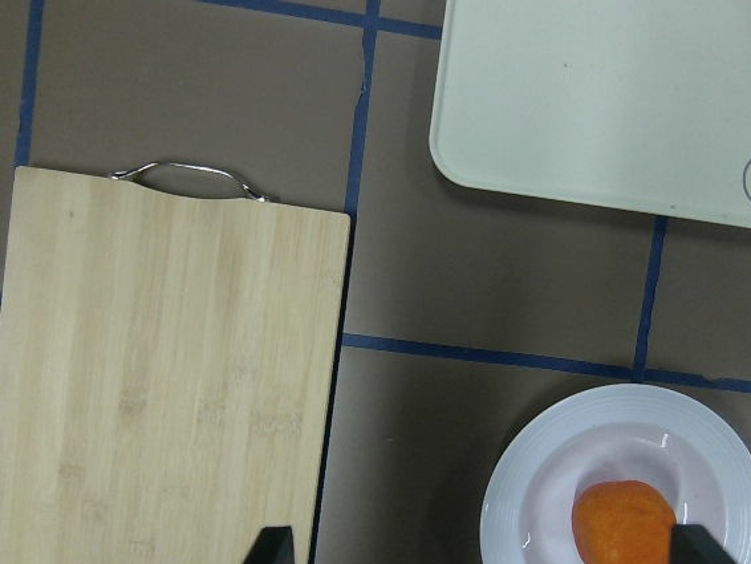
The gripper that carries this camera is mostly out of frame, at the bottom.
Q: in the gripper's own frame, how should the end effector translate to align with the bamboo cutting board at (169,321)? 20.6 centimeters left, then 2.3 centimeters up
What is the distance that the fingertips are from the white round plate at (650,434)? 35.3 centimeters
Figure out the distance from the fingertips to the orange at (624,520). 30.9 centimeters
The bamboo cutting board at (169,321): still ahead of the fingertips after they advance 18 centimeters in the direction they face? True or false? true
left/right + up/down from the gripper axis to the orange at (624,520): 12.3 centimeters right, then 11.2 centimeters down
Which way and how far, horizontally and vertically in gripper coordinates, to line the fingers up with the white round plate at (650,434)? 15.7 centimeters right, then 6.5 centimeters down
